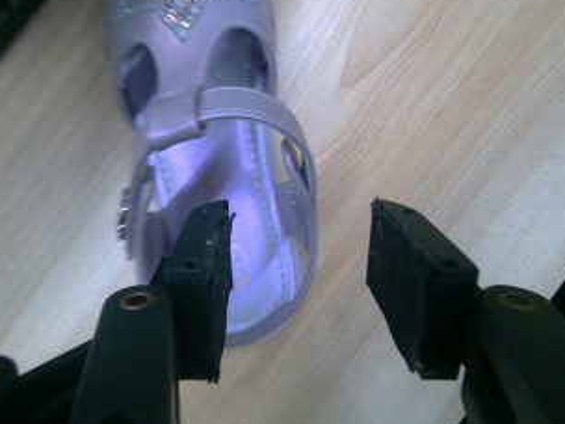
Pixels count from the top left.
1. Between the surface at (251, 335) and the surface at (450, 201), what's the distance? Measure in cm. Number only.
10.7
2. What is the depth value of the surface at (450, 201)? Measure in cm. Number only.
18.6
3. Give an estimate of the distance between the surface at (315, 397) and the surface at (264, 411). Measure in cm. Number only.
2.3
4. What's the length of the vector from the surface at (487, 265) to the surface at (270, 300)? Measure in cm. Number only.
9.9
